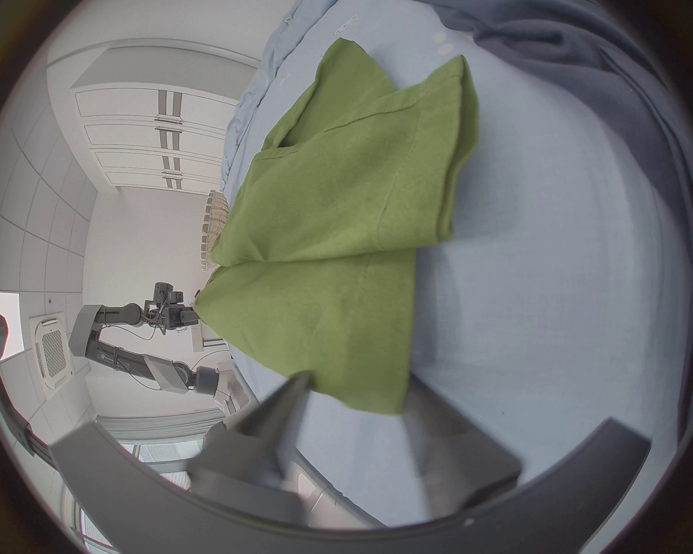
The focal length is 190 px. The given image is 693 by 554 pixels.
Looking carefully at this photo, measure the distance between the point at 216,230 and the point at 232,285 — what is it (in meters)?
0.323

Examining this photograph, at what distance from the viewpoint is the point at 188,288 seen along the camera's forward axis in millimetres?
2538

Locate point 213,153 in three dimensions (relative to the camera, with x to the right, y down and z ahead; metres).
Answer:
(-1.223, -1.150, 1.307)

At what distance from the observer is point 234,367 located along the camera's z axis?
1.467ft

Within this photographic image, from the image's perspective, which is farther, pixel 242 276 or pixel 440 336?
pixel 242 276

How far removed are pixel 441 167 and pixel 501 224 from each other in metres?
0.029

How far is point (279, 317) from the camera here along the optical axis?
15.6cm

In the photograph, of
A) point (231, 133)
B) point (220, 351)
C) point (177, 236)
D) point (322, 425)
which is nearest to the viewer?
point (322, 425)

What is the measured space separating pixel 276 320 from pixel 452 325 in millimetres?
141

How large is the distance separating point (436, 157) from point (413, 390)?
10.5cm

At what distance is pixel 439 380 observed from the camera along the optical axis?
2.72 inches

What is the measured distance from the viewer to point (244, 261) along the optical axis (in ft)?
0.831

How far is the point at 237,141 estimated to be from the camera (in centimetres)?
70.8

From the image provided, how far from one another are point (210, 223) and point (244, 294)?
0.387 metres

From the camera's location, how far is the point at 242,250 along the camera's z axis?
21.3 centimetres

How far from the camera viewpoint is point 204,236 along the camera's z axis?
44.4 centimetres

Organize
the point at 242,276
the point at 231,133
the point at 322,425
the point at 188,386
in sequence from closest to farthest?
1. the point at 322,425
2. the point at 242,276
3. the point at 188,386
4. the point at 231,133

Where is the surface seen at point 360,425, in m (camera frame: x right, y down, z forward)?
(0.009, 0.095, 0.100)

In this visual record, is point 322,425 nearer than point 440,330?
No

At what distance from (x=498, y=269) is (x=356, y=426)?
0.121 m

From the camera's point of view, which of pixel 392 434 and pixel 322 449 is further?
pixel 322 449

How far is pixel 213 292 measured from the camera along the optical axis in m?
0.294

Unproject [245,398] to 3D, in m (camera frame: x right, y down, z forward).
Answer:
(-0.205, 0.247, 0.313)
